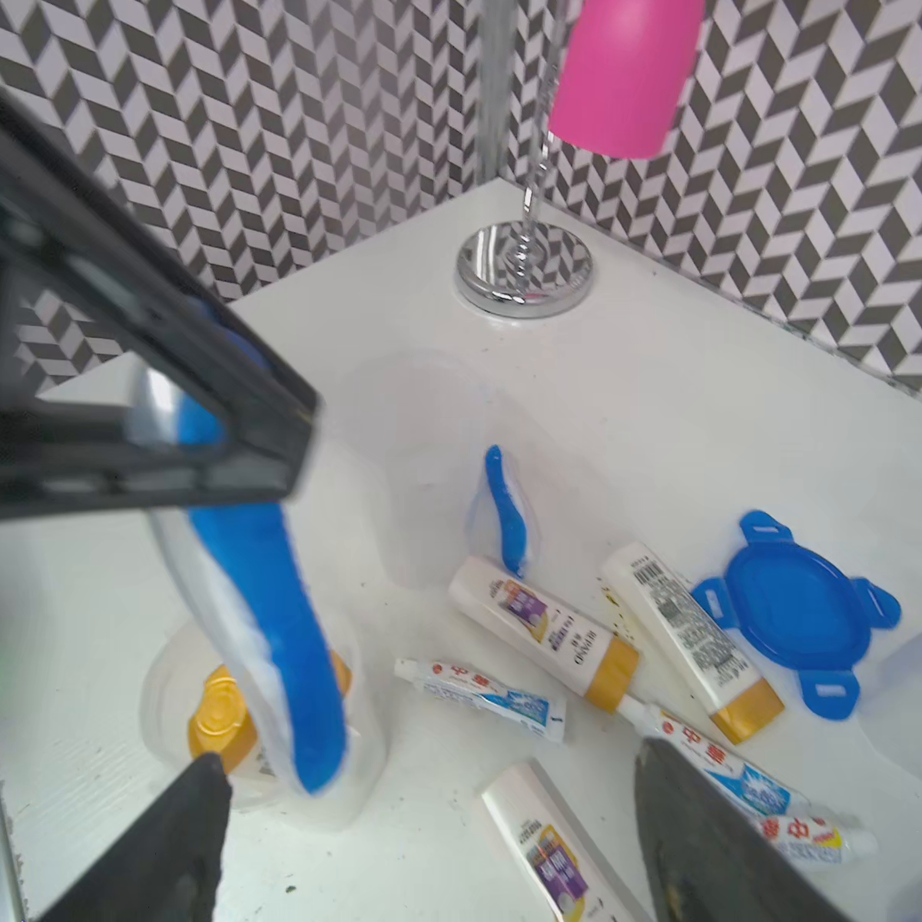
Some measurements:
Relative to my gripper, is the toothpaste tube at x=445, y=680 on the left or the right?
Right for the toothpaste tube at x=445, y=680.
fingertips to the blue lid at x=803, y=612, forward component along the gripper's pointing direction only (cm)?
Close to 20.0 cm.
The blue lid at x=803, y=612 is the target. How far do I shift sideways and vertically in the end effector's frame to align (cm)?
The alignment correction needed for the blue lid at x=803, y=612 in gripper coordinates is 25.5 cm to the right and 12.8 cm down.
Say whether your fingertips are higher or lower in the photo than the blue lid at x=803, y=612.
The fingertips are lower in the photo.
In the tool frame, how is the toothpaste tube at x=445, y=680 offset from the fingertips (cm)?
Move the gripper 2.6 cm to the right, 15.0 cm down and 16.6 cm forward.
